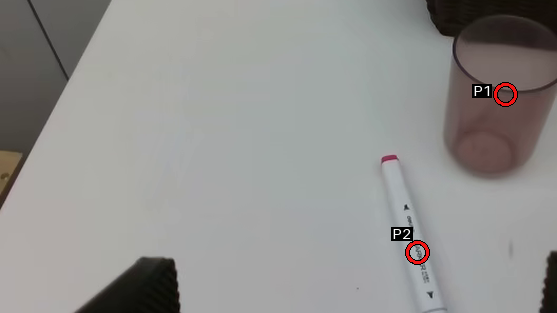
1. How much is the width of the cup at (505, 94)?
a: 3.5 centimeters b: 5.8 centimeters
b: 5.8 centimeters
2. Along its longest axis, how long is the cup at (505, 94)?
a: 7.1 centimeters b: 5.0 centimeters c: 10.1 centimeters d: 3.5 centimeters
c: 10.1 centimeters
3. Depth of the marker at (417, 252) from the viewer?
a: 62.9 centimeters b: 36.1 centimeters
b: 36.1 centimeters
